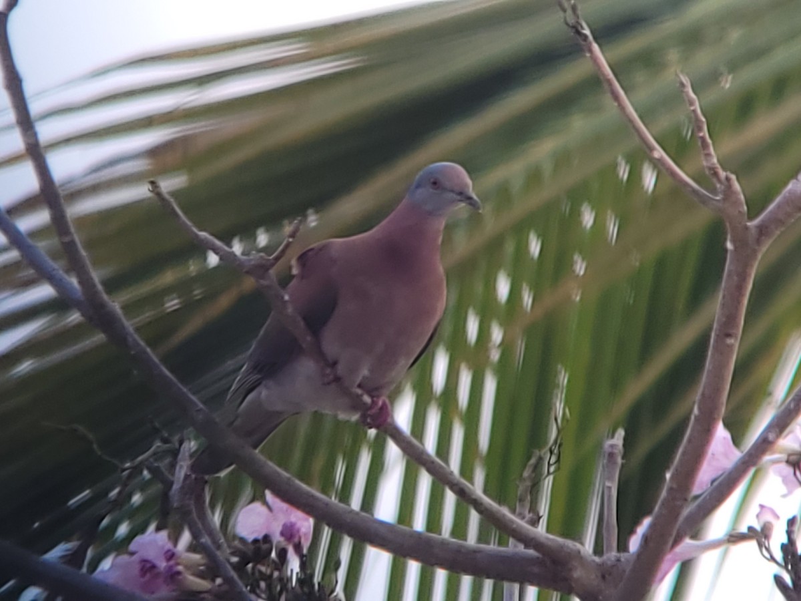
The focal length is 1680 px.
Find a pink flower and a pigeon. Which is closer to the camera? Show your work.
Pink flower: pixel (677, 551), depth ≈ 100.8 cm
Pigeon: pixel (351, 319), depth ≈ 127.1 cm
Depths: 100.8 < 127.1
Answer: pink flower
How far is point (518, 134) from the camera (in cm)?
108.9
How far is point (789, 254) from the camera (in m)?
1.125
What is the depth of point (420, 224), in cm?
117.3
